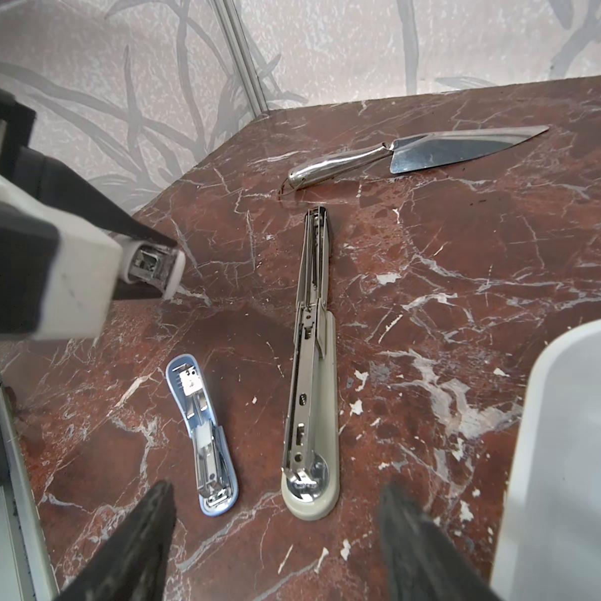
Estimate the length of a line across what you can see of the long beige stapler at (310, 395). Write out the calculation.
Actual size: about 28.0 cm
Edges: (310, 210), (310, 520)
Size in pixels = 520 - 210 = 310 px
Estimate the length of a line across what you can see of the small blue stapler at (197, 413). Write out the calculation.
Actual size: about 11.6 cm
Edges: (182, 354), (224, 512)
Size in pixels = sqrt((224 - 182)^2 + (512 - 354)^2) = 163 px
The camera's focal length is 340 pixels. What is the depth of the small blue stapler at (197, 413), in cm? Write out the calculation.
Distance = focal length * actual size / size in pixels = 340 * 11.6 / 163 = 24.2 cm
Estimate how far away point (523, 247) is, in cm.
27.9
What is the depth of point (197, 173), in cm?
69.3
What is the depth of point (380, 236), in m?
0.35
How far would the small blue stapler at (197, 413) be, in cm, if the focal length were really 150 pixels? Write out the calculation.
Distance = focal length * actual size / size in pixels = 150 * 11.6 / 163 = 10.7 cm
